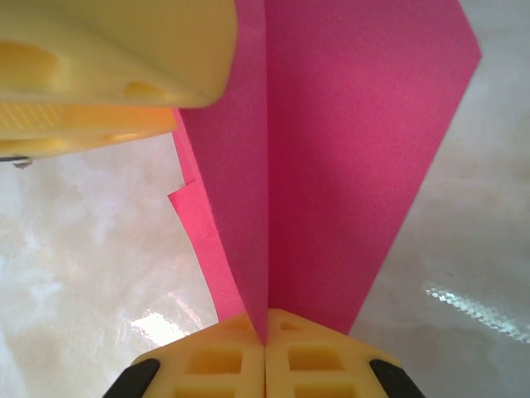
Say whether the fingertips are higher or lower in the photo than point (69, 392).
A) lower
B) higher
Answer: B
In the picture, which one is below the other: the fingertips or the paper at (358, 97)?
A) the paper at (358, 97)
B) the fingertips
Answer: B
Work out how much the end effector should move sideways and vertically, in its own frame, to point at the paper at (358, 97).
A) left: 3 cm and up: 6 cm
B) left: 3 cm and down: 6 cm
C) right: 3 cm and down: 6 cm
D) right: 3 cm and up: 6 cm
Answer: D
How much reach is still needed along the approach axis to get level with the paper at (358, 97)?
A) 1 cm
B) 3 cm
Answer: B
